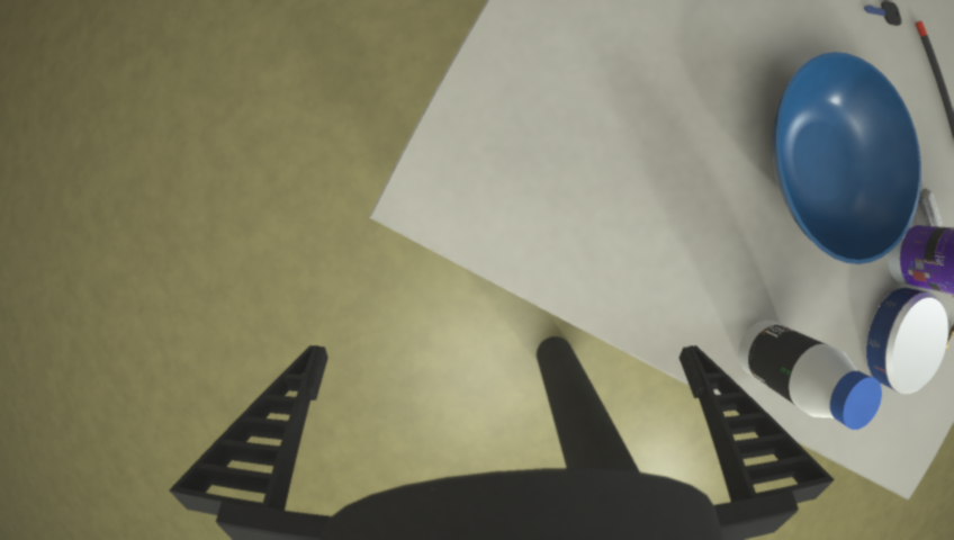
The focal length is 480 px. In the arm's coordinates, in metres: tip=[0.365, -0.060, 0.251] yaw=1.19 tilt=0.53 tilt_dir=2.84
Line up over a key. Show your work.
Key: at (887, 11)
Spot straight below the gripper: (500, 273)
Offset right in the image ≈ 0.336 m
Offset up in the image ≈ 0.231 m
Image right, in the arm's axes = (cos(yaw), sin(yaw)) = (cos(1.19), sin(1.19)) = (0.372, 0.928)
Image up, in the arm's axes = (-sin(yaw), cos(yaw)) = (-0.928, 0.372)
Move = offset right × image right + offset up × image up = 0.336 × (0.372, 0.928) + 0.231 × (-0.928, 0.372) = (-0.089, 0.398) m
Goal = tip + move = (0.365, -0.060) + (-0.089, 0.398) = (0.276, 0.338) m
Length of the move = √((-0.089)² + 0.398²) = 0.408 m
Already lined up (within 0.02 m)? 0.408 ≥ 0.02, so no
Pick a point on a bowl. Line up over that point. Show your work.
Bowl: at (846, 158)
Spot straight below the gripper: (500, 273)
Offset right in the image ≈ 0.265 m
Offset up in the image ≈ 0.091 m
Image right, in the arm's axes = (cos(yaw), sin(yaw)) = (cos(1.19), sin(1.19)) = (0.372, 0.928)
Image up, in the arm's axes = (-sin(yaw), cos(yaw)) = (-0.928, 0.372)
Move = offset right × image right + offset up × image up = 0.265 × (0.372, 0.928) + 0.091 × (-0.928, 0.372) = (0.014, 0.280) m
Goal = tip + move = (0.365, -0.060) + (0.014, 0.280) = (0.379, 0.220) m
Length of the move = √(0.014² + 0.280²) = 0.280 m
Already lined up (within 0.02 m)? 0.280 ≥ 0.02, so no
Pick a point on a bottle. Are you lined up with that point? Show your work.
Bottle: at (810, 374)
Spot straight below the gripper: (500, 273)
Offset right in the image ≈ 0.176 m
Offset up in the image ≈ -0.045 m
Image right, in the arm's axes = (cos(yaw), sin(yaw)) = (cos(1.19), sin(1.19)) = (0.372, 0.928)
Image up, in the arm's axes = (-sin(yaw), cos(yaw)) = (-0.928, 0.372)
Move = offset right × image right + offset up × image up = 0.176 × (0.372, 0.928) + (-0.045) × (-0.928, 0.372) = (0.107, 0.147) m
Goal = tip + move = (0.365, -0.060) + (0.107, 0.147) = (0.472, 0.087) m
Length of the move = √(0.107² + 0.147²) = 0.182 m
Lined up (within 0.02 m)? 0.182 ≥ 0.02, so no
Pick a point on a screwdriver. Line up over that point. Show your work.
Screwdriver: at (930, 209)
Spot straight below the gripper: (500, 273)
Offset right in the image ≈ 0.367 m
Offset up in the image ≈ 0.059 m
Image right, in the arm's axes = (cos(yaw), sin(yaw)) = (cos(1.19), sin(1.19)) = (0.372, 0.928)
Image up, in the arm's axes = (-sin(yaw), cos(yaw)) = (-0.928, 0.372)
Move = offset right × image right + offset up × image up = 0.367 × (0.372, 0.928) + 0.059 × (-0.928, 0.372) = (0.082, 0.363) m
Goal = tip + move = (0.365, -0.060) + (0.082, 0.363) = (0.447, 0.303) m
Length of the move = √(0.082² + 0.363²) = 0.372 m
Already lined up (within 0.02 m)? 0.372 ≥ 0.02, so no
